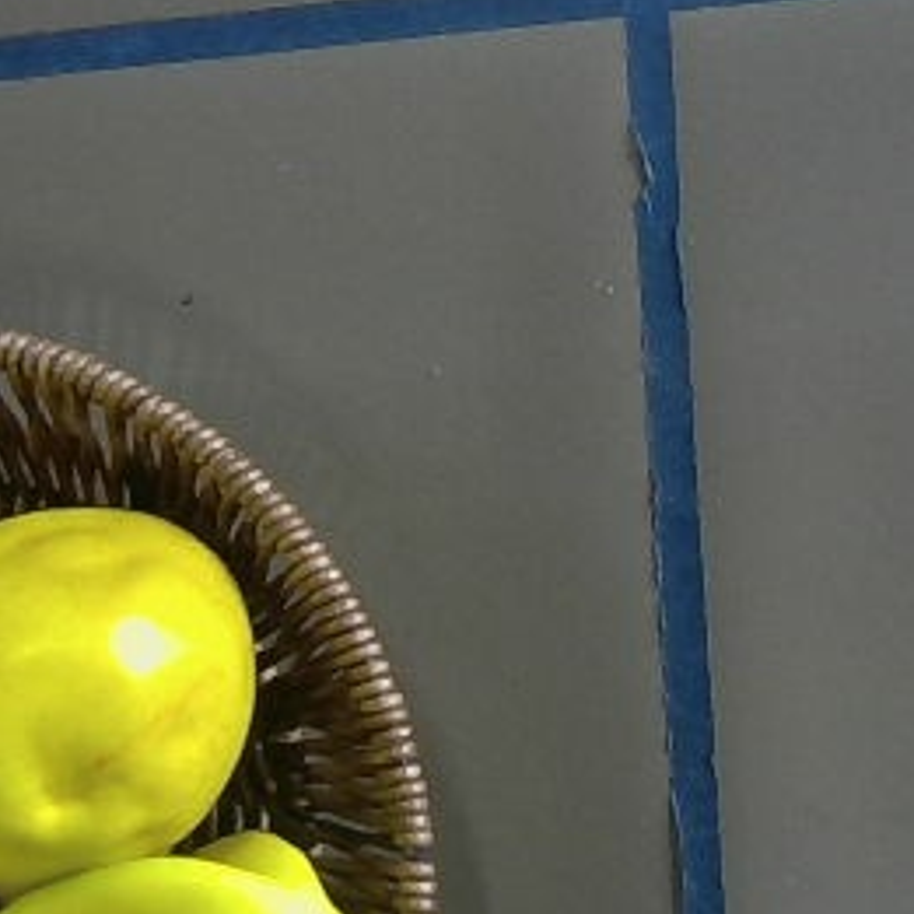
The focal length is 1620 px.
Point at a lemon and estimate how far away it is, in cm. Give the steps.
Pixel: (57, 691)
Edge pixels: (13, 520), (118, 858)
Size in the image = √((118 − 13)² + (858 − 520)²) = 354 px
Real size ≈ 6.8 cm
Depth = focal length × real size / size in the image = 1620 × 6.8 / 354 = 31.1 cm
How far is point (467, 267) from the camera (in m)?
0.36
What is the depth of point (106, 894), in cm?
29.4
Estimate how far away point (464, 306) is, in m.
0.36
